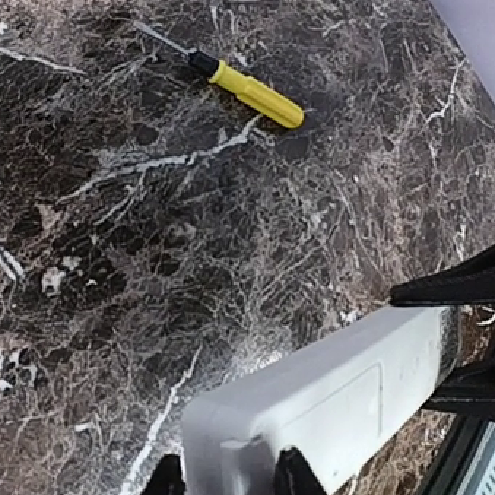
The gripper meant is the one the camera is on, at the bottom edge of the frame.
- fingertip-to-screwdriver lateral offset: 1.3 cm to the right.
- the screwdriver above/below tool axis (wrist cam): 2.2 cm up.
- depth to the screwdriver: 35.4 cm.
